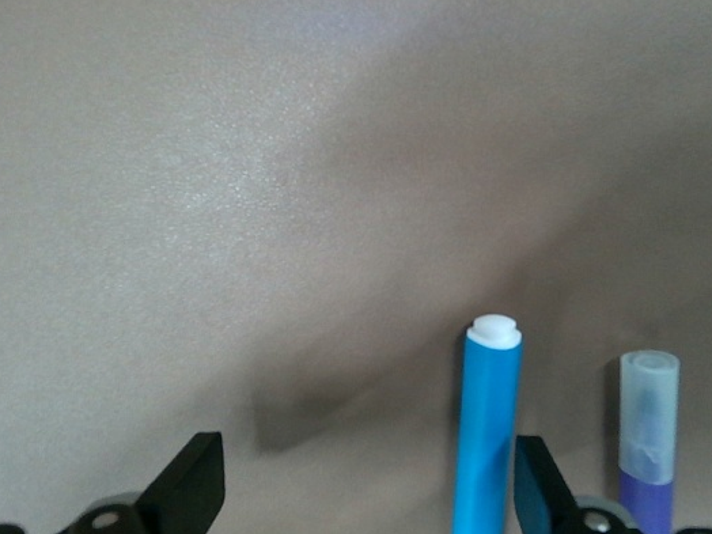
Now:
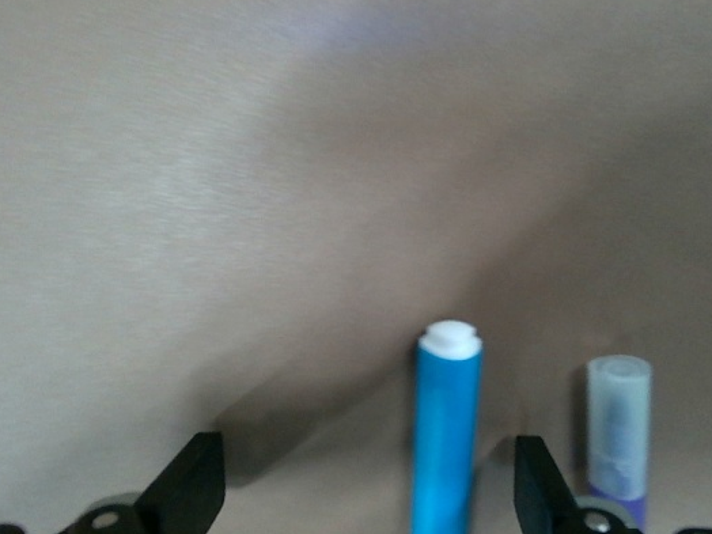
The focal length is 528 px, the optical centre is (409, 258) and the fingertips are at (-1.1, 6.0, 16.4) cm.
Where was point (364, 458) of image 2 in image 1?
[411, 440]
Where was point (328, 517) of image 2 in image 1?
[373, 494]
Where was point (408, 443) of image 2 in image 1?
[453, 426]
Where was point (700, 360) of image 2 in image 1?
out of view
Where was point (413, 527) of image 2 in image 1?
[455, 506]
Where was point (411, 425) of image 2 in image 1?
[456, 410]
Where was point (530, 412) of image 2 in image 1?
[567, 399]
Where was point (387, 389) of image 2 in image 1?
[436, 375]
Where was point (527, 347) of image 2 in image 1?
[565, 339]
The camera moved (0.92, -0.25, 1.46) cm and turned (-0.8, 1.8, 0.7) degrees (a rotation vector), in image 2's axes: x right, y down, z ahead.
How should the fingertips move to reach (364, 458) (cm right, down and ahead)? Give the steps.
Match in image 1: (411, 440)
Lens distortion: small
Without the rotation = (411, 440) rotated by (0.8, -1.8, -0.7) degrees = (397, 432)
Disparity in x = 397 - 364 = 33 px
Pixels from centre = 397 - 409 = -12 px
Depth = (focal length · move right - pixels from centre · move ahead) / disparity = (528 · 0.92 - (-12) · 1.46) / 33 = (485.76 - (-17.52)) / 33 = 503.28 / 33 = 15.3 cm
Right of the camera = (x - centre x) · depth / focal length = (364 - 409) · 15.3 / 528 = -1.3 cm
Down from the camera = (y - centre y) · depth / focal length = (458 - 258) · 15.3 / 528 = 5.8 cm
From the fingertips = (right, down, depth) - fingertips = (-1.3, 5.8, 15.3) - (-1.1, 6.0, 16.4) = (-0.2, -0.2, -1.1) cm
If I closed now, would that point be between the fingertips? yes
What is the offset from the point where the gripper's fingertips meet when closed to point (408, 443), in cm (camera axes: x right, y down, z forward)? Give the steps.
Match in image 1: (453, 426)
Lens distortion: small
Without the rotation = (453, 426) rotated by (0.8, -1.8, -0.7) degrees = (438, 417)
Disparity in x = 438 - 408 = 30 px
Pixels from centre = 438 - 409 = 29 px
Depth = (focal length · move right - pixels from centre · move ahead) / disparity = (528 · 0.92 - 29 · 1.46) / 30 = (485.76 - 42.34) / 30 = 443.42 / 30 = 14.8 cm
Right of the camera = (x - centre x) · depth / focal length = (408 - 409) · 14.8 / 528 = 0.0 cm
Down from the camera = (y - centre y) · depth / focal length = (443 - 258) · 14.8 / 528 = 5.2 cm
From the fingertips = (right, down, depth) - fingertips = (0.0, 5.2, 14.8) - (-1.1, 6.0, 16.4) = (1.1, -0.8, -1.6) cm
If I closed now, would that point be between the fingertips? yes
